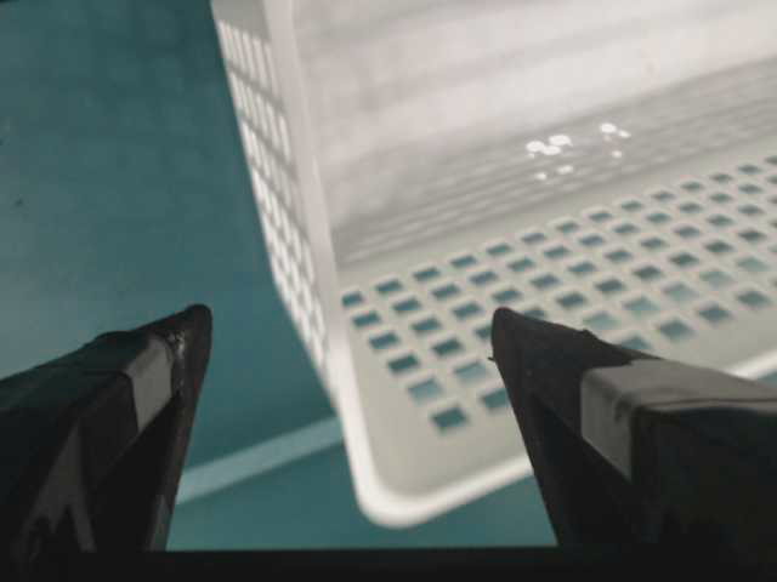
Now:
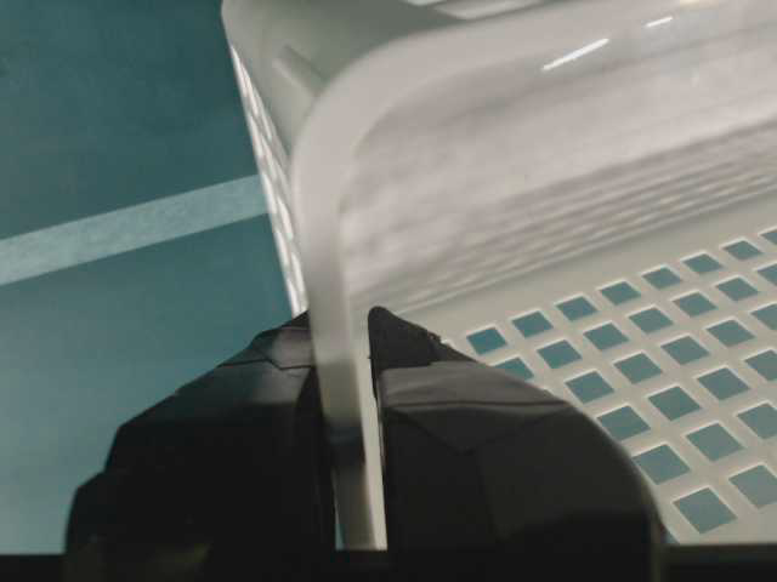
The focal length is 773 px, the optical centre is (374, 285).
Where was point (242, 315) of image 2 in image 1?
[299, 515]
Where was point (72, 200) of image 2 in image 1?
[196, 452]
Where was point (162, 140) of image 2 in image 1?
[253, 411]
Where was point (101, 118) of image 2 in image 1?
[217, 402]
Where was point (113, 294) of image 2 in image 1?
[217, 507]
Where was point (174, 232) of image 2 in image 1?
[257, 465]
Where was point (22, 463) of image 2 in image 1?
out of view
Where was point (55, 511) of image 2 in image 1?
out of view
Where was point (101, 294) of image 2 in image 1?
[209, 508]
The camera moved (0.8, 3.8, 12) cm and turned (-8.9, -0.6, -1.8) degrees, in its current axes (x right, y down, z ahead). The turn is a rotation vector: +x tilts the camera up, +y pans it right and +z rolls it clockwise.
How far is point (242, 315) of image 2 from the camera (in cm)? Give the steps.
In image 1: (299, 515)
Lens distortion: small
Without the rotation = (299, 515) rotated by (8.9, 0.6, 1.8) degrees = (304, 387)
Shift in y = 387 - 315 = 72 px
Pixels from centre = 387 - 285 = 102 px
Depth = (focal length * move down - pixels from centre * move ahead) / shift = (773 * 3.8 - 102 * 12) / 72 = (2937.4 - 1224) / 72 = 1713.4 / 72 = 23.8 cm
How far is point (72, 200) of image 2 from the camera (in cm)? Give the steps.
In image 1: (196, 452)
Lens distortion: small
Without the rotation = (196, 452) rotated by (8.9, 0.6, 1.8) degrees = (205, 324)
Shift in x = 205 - 72 = 133 px
Pixels from centre = 205 - 374 = -169 px
Depth = (focal length * move right - pixels from centre * move ahead) / shift = (773 * 0.8 - (-169) * 12) / 133 = (618.4 - (-2028)) / 133 = 2646.4 / 133 = 19.9 cm
